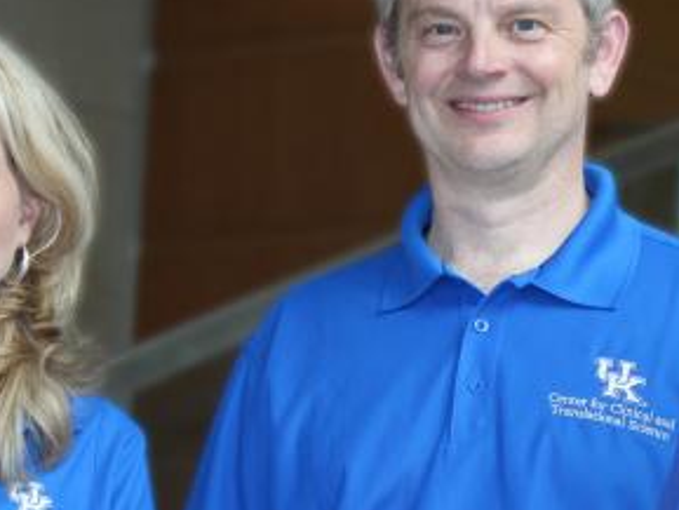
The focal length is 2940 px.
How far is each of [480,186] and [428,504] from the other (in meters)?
0.34

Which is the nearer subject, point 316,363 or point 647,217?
point 316,363

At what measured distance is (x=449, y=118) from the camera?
3.01 metres

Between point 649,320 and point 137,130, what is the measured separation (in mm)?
8453

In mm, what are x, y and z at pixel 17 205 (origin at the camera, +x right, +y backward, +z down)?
(-326, -2992, -50)

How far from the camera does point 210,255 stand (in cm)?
1106

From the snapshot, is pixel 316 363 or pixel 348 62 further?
pixel 348 62

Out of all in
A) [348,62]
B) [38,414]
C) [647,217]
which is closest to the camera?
[38,414]

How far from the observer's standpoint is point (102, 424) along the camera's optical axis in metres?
3.07

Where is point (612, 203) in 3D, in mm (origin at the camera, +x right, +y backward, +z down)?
(291, -3125, -55)

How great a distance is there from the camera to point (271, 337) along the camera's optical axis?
10.6ft

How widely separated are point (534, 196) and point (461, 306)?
0.14m

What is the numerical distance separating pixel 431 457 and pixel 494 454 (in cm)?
7

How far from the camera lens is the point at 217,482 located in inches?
126

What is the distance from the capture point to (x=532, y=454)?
2.99 meters

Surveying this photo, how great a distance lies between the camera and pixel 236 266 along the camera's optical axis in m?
11.0

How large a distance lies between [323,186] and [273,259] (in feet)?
1.17

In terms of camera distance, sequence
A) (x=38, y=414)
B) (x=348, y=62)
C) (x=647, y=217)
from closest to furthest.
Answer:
(x=38, y=414) → (x=647, y=217) → (x=348, y=62)

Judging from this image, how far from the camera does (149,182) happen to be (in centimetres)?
1136

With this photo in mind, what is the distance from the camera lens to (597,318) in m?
3.05

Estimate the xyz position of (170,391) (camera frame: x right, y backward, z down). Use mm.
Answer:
(-368, -6416, 297)

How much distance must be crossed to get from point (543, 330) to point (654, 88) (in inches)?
298

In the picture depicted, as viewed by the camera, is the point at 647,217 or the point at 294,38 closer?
the point at 647,217
